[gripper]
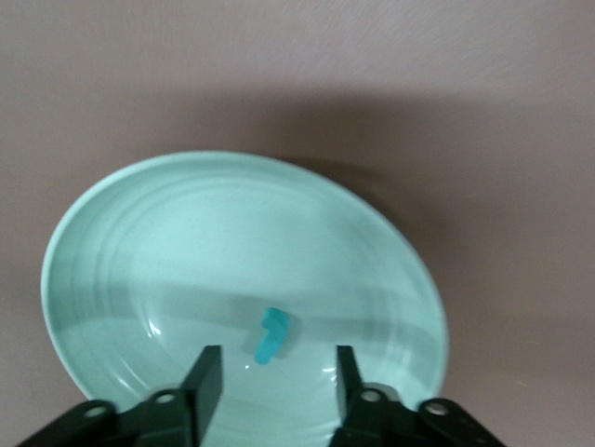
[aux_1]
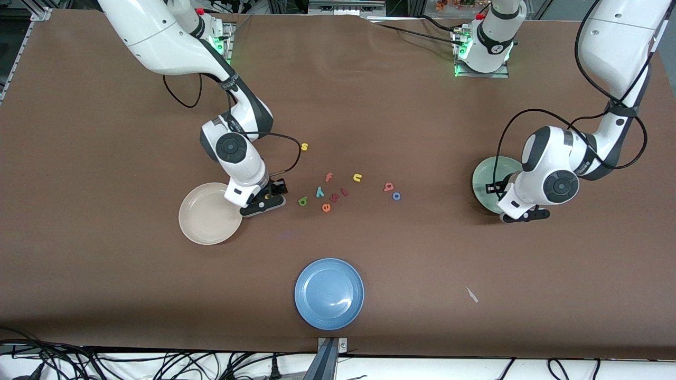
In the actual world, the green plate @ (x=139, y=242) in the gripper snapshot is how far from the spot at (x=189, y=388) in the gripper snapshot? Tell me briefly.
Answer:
roughly 8.8 centimetres
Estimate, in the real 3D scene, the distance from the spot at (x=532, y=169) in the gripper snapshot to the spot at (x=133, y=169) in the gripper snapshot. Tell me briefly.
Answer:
Around 16.6 centimetres.
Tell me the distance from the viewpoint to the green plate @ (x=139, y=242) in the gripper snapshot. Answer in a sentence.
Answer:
It's roughly 18.2 centimetres from the lens.
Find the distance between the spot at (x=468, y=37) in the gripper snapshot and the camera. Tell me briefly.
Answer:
13.4 centimetres or so.
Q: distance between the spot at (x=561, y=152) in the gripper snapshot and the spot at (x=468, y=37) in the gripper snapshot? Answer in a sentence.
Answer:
They're about 6.1 centimetres apart.
